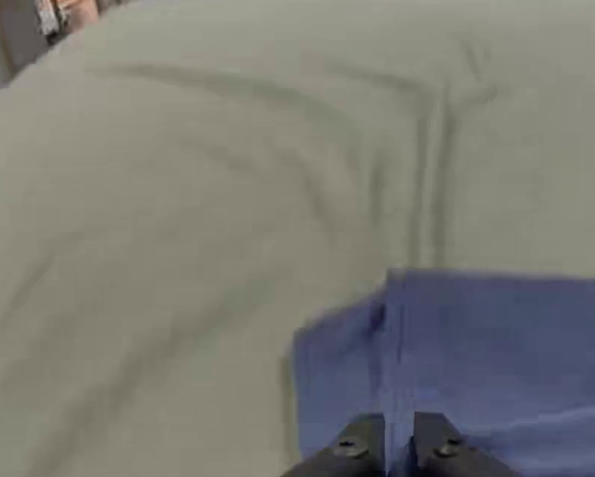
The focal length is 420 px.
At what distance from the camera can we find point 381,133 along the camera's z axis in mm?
320

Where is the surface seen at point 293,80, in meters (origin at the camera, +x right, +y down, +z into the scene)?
(-0.009, -0.162, 0.422)

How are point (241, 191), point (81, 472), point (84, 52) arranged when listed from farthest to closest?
point (84, 52) → point (241, 191) → point (81, 472)

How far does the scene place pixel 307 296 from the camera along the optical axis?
8.80 inches

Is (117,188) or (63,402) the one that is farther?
(117,188)

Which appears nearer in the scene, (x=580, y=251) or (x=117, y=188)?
(x=580, y=251)

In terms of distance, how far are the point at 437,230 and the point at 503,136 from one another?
0.392 ft

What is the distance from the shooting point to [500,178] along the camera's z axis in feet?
0.853

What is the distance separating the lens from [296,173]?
0.989 ft

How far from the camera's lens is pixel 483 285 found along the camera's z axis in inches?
7.01

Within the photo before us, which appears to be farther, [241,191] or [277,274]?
[241,191]

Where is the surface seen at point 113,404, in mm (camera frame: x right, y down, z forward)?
(-99, 84, 201)

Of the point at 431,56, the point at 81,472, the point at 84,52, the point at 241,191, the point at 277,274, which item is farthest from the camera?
the point at 84,52

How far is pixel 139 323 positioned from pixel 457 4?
24.04 inches

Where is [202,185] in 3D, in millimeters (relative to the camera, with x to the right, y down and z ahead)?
(-72, -39, 316)

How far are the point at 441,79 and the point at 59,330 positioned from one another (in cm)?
38.0

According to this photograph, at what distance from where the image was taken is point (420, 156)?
0.290 meters

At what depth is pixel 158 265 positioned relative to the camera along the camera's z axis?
0.266 metres

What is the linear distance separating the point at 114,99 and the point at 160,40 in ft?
0.705

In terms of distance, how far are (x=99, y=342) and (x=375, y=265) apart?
166 mm

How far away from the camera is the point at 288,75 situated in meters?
0.432

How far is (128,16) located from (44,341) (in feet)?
2.994

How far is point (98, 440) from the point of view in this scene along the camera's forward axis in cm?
18.8
